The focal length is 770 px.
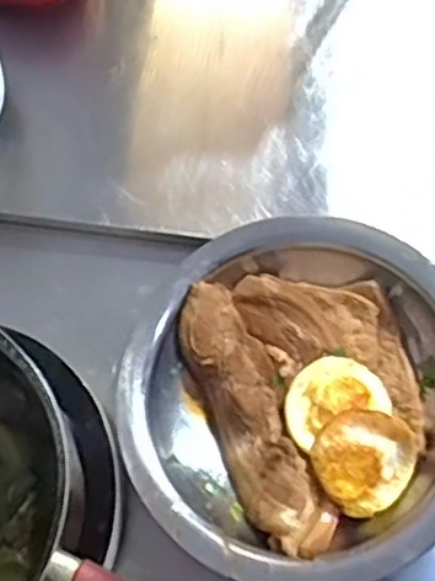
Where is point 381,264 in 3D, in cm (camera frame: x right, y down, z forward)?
(12.7, -2.2, 60.5)

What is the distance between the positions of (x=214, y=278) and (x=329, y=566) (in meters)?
0.233

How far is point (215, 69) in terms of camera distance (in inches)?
27.93

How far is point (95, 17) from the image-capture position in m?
0.823

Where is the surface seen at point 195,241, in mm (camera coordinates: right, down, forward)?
(-19, -43, 670)

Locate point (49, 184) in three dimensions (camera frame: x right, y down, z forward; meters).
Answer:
(-0.160, -0.102, 0.729)

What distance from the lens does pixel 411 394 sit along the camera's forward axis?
1.925ft

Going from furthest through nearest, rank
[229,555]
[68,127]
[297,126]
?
[68,127], [297,126], [229,555]

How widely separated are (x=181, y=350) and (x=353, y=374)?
0.136 meters

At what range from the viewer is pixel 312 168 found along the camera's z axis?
0.681 m

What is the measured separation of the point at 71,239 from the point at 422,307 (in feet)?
1.003

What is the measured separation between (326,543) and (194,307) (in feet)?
0.637

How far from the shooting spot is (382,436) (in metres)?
0.557

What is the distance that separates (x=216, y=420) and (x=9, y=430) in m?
0.168

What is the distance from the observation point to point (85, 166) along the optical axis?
2.433ft

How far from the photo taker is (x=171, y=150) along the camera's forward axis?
0.740 m

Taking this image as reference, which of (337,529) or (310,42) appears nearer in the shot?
(337,529)

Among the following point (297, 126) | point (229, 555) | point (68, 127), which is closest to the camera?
point (229, 555)

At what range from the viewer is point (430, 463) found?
573mm

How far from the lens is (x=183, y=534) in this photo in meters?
0.556

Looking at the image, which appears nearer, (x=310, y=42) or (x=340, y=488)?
(x=340, y=488)

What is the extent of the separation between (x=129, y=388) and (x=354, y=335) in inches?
6.99
